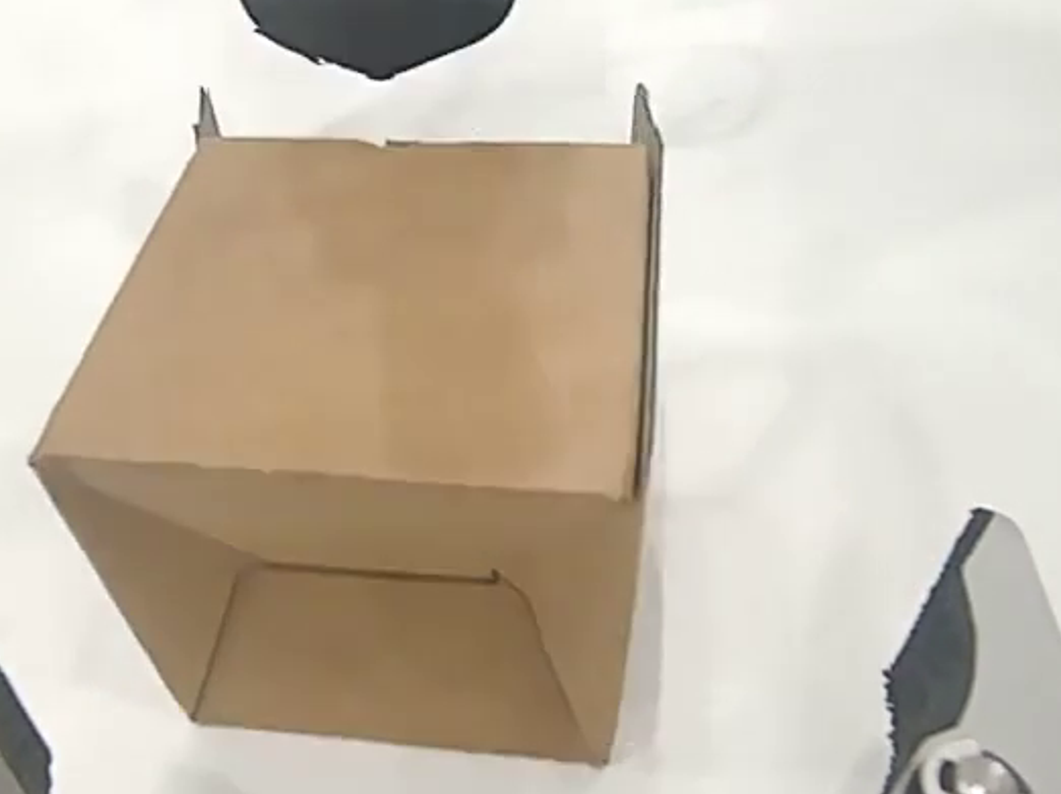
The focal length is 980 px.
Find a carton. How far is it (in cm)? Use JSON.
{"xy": [377, 338], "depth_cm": 13.9}
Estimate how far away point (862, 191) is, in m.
0.287
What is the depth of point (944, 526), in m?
0.207
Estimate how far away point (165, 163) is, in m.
0.326
